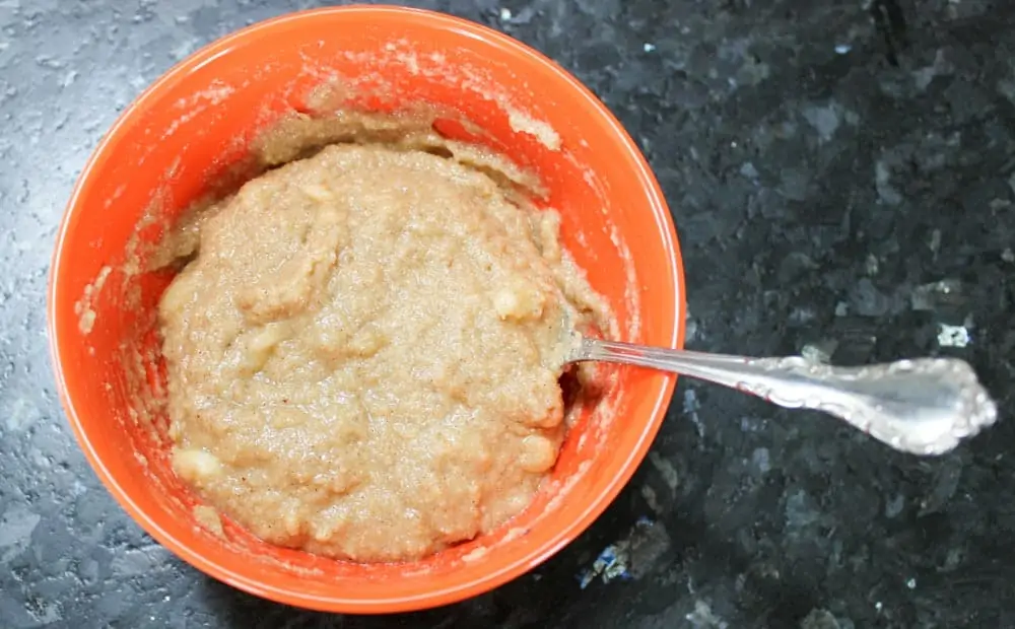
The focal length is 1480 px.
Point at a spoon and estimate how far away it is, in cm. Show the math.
Location: (838, 392)
Endpoints: (573, 346), (997, 413)
Apparent size = √((997 − 573)² + (413 − 346)²) = 429 px
True size ≈ 10.0 cm
Distance = focal length × true size ÷ apparent size = 1480 × 10.0 ÷ 429 = 34.5 cm
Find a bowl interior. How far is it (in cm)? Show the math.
Location: (212, 149)
Endpoints: (55, 317), (669, 225)
Apparent size = √((669 − 55)² + (317 − 225)²) = 621 px
True size ≈ 16.5 cm
Distance = focal length × true size ÷ apparent size = 1480 × 16.5 ÷ 621 = 39.3 cm
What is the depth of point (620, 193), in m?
0.398
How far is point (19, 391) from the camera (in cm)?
44.4
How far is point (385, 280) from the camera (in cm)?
40.3
